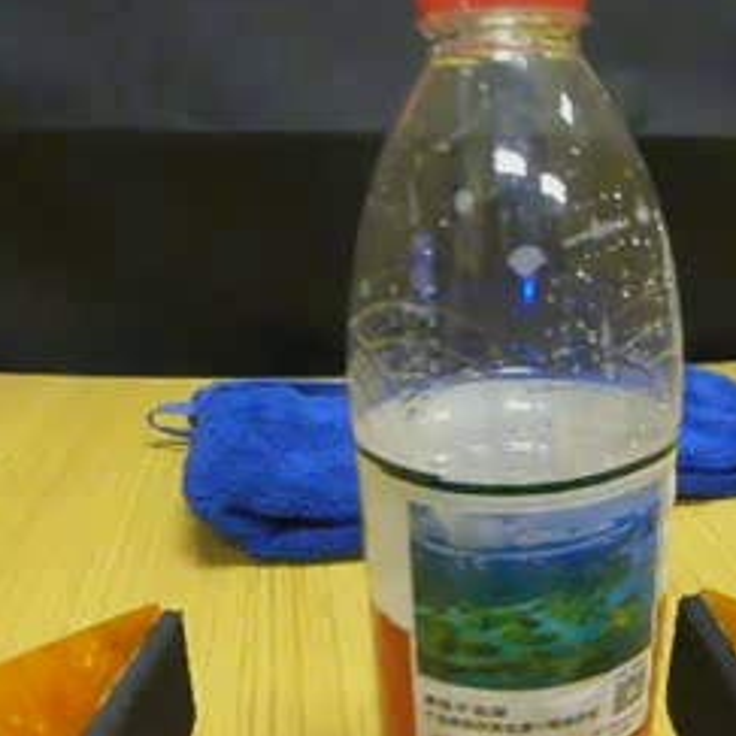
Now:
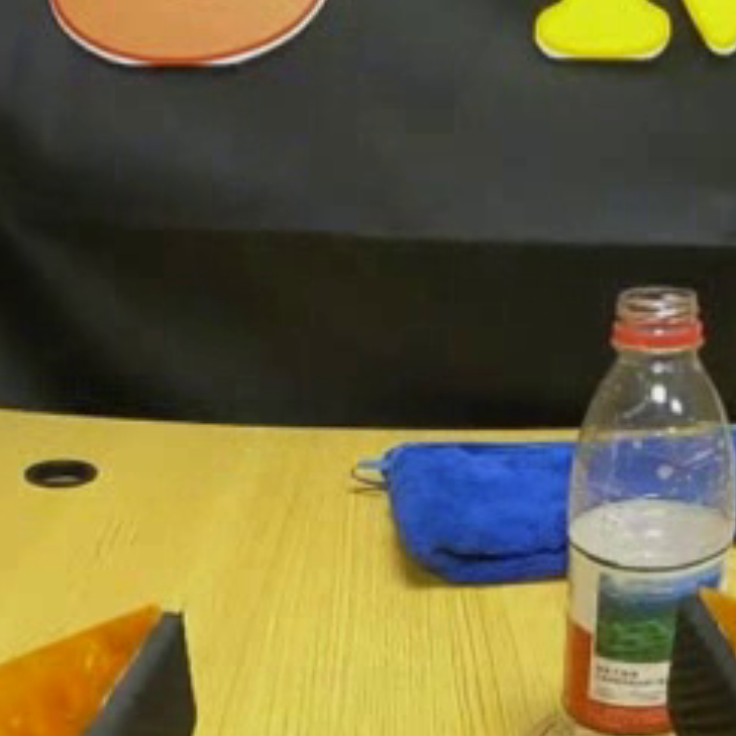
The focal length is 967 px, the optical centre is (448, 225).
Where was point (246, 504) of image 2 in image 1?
[12, 457]
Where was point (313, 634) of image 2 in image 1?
[40, 630]
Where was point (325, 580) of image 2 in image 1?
[90, 552]
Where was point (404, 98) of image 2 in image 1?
out of view
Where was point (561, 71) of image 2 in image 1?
out of view
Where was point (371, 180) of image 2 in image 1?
[188, 64]
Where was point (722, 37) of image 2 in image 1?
out of view
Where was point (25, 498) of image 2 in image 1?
out of view
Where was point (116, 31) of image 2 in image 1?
out of view
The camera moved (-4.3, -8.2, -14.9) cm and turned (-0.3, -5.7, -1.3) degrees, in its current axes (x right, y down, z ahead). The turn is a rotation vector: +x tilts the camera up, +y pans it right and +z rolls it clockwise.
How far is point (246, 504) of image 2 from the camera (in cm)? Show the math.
Match in image 1: (12, 457)
Lens distortion: too large to triangulate
Depth ≈ 60.2 cm
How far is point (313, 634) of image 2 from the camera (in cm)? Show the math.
Match in image 1: (40, 630)
Lens distortion: too large to triangulate
Depth ≈ 43.4 cm
